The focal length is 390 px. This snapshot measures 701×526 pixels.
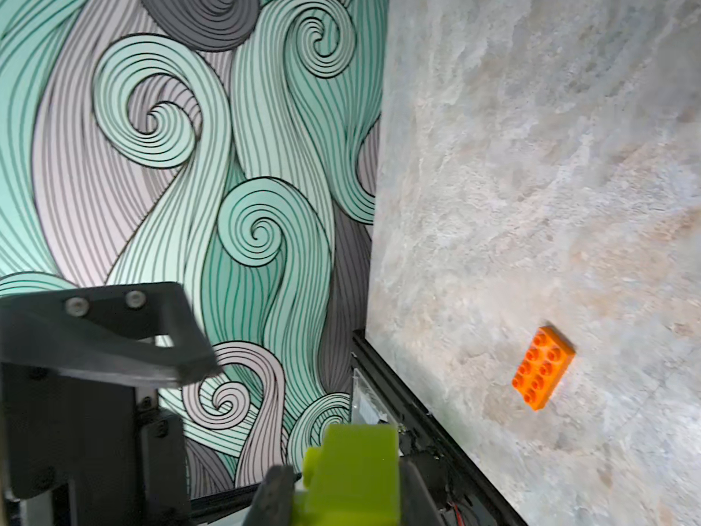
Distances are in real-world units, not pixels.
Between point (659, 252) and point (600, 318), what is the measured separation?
0.06m

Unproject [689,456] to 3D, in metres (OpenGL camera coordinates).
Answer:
(0.207, -0.111, -0.247)

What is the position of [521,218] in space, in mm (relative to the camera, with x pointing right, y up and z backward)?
(153, 37, -357)

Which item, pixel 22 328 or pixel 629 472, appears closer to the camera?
pixel 22 328

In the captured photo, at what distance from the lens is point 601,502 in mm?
300

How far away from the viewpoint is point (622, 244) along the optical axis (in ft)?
0.90

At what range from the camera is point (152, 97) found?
1.784 feet

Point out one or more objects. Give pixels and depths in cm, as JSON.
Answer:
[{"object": "lime green brick", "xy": [349, 520], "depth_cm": 8.0}, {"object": "long orange brick", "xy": [542, 367], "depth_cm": 34.0}]

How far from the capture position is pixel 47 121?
0.50 metres

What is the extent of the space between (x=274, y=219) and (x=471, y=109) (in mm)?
357

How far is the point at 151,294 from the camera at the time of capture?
176 millimetres

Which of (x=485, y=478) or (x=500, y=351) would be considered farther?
(x=485, y=478)

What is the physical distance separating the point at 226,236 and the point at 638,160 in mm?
534

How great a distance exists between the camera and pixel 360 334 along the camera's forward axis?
738 mm

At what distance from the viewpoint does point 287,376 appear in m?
0.73

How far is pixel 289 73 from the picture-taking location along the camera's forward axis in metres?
0.61

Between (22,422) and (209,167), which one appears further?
(209,167)

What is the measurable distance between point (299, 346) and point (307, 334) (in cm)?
2.7
